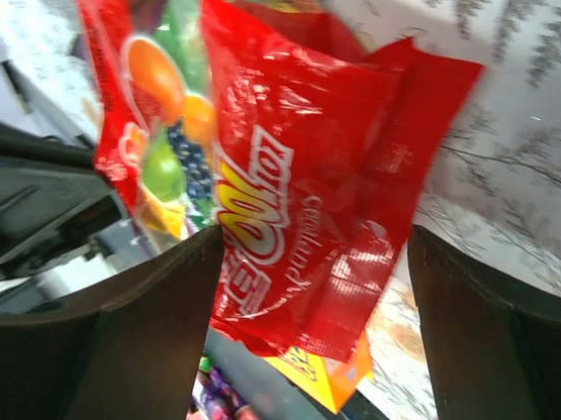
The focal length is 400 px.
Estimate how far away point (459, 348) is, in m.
0.093
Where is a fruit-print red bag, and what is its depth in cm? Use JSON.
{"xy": [330, 136], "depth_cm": 12.2}
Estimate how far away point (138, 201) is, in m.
0.194
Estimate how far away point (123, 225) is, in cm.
61.2
